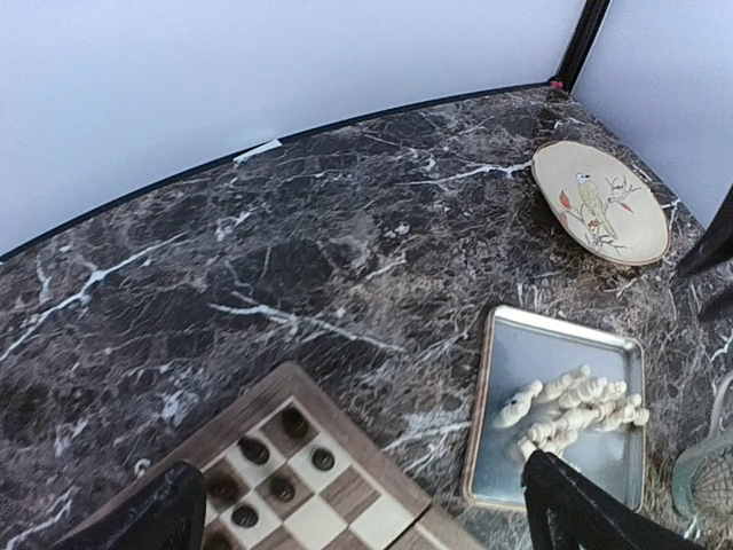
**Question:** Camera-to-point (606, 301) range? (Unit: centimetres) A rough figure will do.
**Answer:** 35

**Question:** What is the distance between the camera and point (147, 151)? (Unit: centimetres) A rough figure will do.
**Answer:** 38

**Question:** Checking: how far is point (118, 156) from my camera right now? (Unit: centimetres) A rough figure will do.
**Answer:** 37

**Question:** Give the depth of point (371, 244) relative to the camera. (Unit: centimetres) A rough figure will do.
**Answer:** 37

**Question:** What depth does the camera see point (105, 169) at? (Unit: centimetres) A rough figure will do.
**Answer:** 37

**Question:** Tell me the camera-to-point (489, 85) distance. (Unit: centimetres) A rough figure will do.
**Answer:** 57

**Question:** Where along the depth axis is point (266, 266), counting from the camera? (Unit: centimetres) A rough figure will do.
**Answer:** 35

